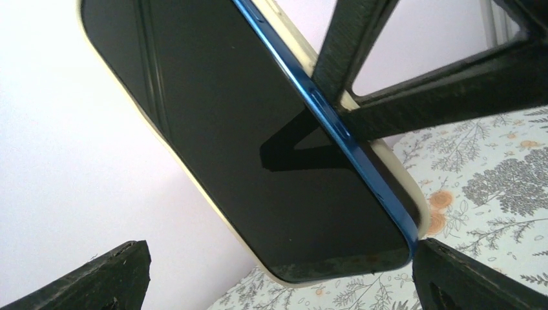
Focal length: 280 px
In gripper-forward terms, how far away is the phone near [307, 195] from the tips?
About 0.008 meters.
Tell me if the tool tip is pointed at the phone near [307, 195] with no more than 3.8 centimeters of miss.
Yes
